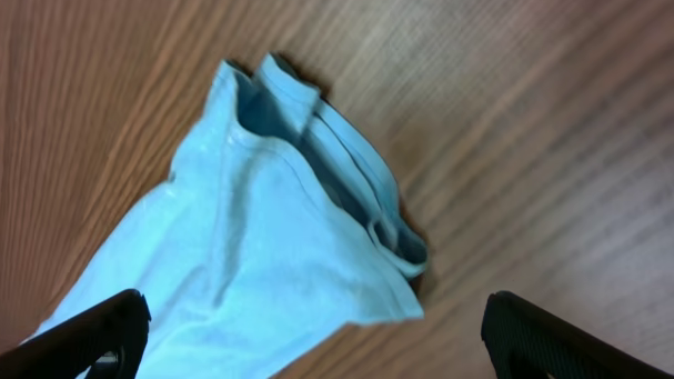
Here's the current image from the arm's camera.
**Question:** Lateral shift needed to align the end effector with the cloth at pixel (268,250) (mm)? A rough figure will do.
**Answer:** 29 millimeters left.

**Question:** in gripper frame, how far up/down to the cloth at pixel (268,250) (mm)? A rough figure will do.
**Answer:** 58 millimeters down.

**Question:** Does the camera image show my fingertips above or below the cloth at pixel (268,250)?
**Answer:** Below.

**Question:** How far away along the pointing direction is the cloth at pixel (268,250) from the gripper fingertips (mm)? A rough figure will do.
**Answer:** 106 millimeters.

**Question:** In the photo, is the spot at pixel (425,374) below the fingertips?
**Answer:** Yes.

